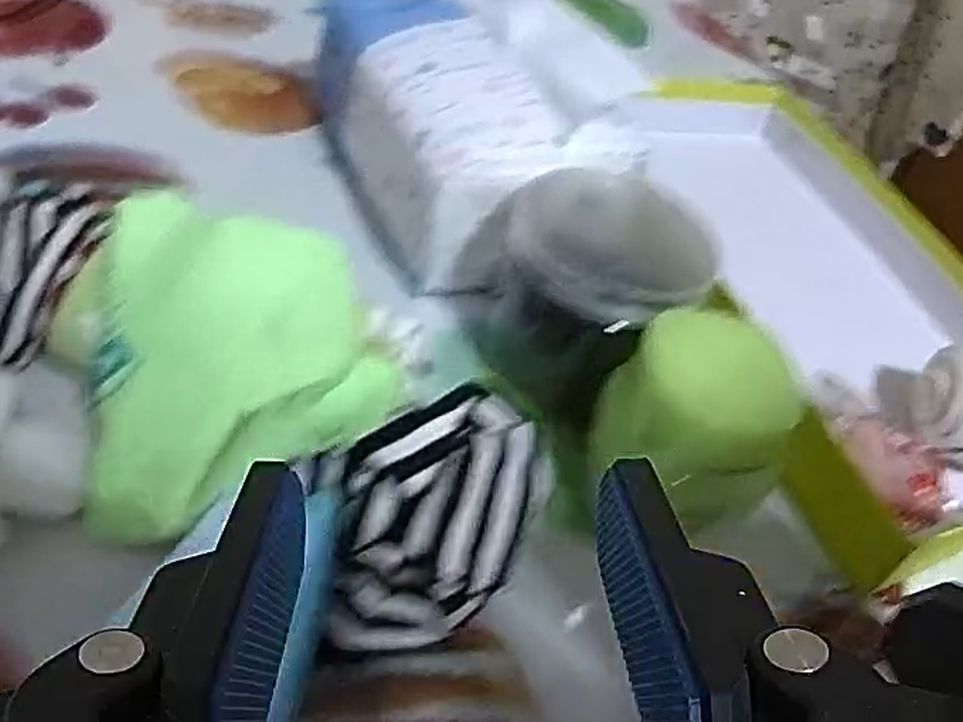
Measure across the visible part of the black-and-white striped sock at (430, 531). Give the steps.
Real size ≈ 6.3 cm
Endpoints: (419, 407), (441, 644)
Apparent size = √((441 - 419)² + (644 - 407)²) = 238 px
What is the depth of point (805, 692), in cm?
6.9
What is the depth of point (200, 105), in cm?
39.3
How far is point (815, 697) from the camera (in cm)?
6.9
